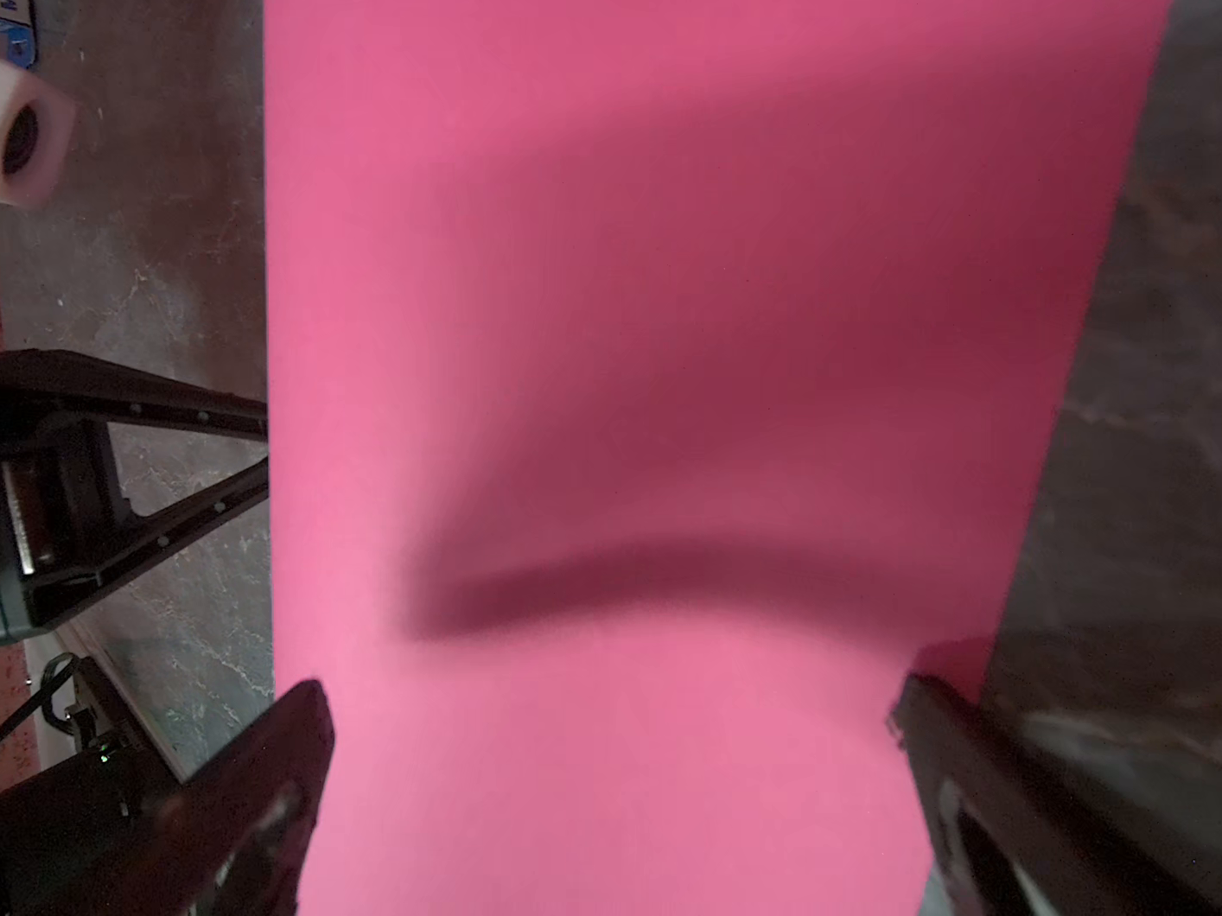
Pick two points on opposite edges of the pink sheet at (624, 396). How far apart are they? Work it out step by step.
True size ≈ 15.7 cm
Edges: (271, 396), (1059, 396)
Size in pixels = 1059 − 271 = 788 px
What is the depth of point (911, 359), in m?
0.086
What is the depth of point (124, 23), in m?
0.242
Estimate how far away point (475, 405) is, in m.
0.107
